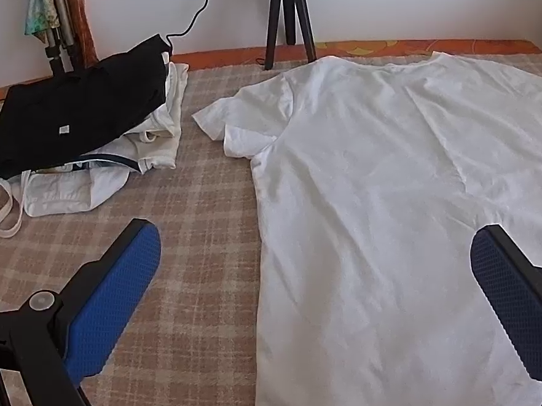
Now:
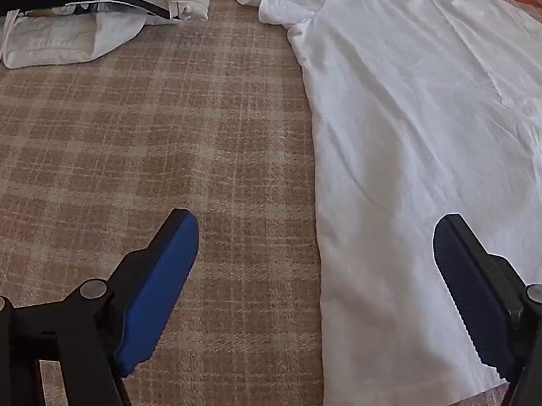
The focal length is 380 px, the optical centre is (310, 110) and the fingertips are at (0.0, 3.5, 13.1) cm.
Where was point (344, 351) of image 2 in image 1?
out of view
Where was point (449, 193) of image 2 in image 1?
[386, 303]
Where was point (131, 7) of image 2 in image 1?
[113, 163]
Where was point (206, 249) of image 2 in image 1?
[172, 360]
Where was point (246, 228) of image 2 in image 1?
[202, 345]
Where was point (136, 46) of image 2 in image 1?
[126, 194]
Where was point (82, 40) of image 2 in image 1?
[83, 192]
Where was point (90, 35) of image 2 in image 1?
[88, 188]
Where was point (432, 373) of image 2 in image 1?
out of view
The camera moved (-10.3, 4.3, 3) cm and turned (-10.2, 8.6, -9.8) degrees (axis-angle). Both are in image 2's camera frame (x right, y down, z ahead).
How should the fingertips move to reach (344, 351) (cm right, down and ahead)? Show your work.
Match in image 1: out of view, so can't triangulate
Depth ≈ 16.5 cm
Right of the camera ≈ 1.7 cm
Down from the camera ≈ 12.3 cm
Offset = (right, down, depth) - fingertips = (1.7, 12.3, 16.5) - (0.0, 3.5, 13.1) = (1.7, 8.8, 3.4) cm
Between the fingers? no
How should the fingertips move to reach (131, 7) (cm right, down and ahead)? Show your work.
Match in image 1: (113, 163)
Lens distortion: too large to triangulate
Depth ≈ 29.4 cm
Right of the camera ≈ -15.5 cm
Down from the camera ≈ -8.9 cm
Offset = (right, down, depth) - fingertips = (-15.5, -8.9, 29.4) - (0.0, 3.5, 13.1) = (-15.5, -12.4, 16.3) cm
Between the fingers? no
